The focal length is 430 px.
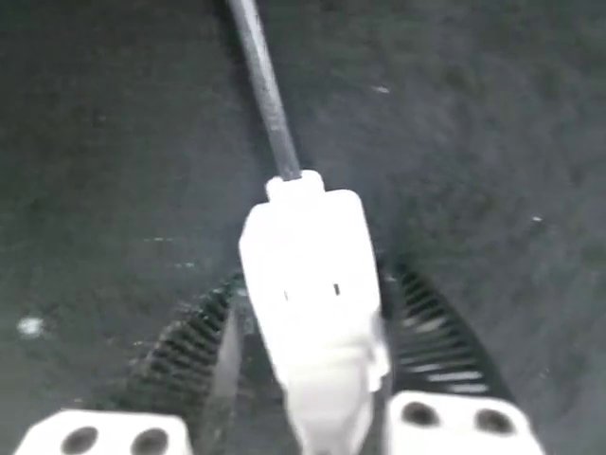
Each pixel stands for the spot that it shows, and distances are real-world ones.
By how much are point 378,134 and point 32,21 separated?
78 mm

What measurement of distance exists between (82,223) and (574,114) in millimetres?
122

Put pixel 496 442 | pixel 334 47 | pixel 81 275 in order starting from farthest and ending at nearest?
pixel 81 275 → pixel 334 47 → pixel 496 442

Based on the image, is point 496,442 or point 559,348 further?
point 559,348

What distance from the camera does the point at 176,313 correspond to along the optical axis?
0.407ft

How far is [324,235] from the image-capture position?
0.333ft

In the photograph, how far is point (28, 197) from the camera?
107 millimetres

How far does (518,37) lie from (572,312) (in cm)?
8.1

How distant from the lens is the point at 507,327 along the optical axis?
0.13m

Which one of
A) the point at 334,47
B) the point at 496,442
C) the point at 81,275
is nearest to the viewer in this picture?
the point at 496,442

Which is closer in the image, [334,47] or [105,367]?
[334,47]

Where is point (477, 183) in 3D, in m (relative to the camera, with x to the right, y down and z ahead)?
(0.044, -0.009, 0.107)

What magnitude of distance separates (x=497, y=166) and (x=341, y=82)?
0.04 meters

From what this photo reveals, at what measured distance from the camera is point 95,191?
0.351 feet

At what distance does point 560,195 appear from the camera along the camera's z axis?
10.8cm

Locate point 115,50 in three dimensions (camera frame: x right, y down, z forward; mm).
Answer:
(-39, -36, 92)

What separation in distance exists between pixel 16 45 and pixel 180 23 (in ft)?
0.12

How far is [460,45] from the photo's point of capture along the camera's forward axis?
9.2 cm

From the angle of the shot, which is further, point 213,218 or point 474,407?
point 213,218

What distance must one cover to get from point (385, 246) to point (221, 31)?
6.6cm

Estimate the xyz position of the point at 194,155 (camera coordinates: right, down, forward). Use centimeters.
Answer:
(-2.5, -1.6, 10.3)

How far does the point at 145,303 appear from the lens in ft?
0.40

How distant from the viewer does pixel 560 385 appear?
0.456ft
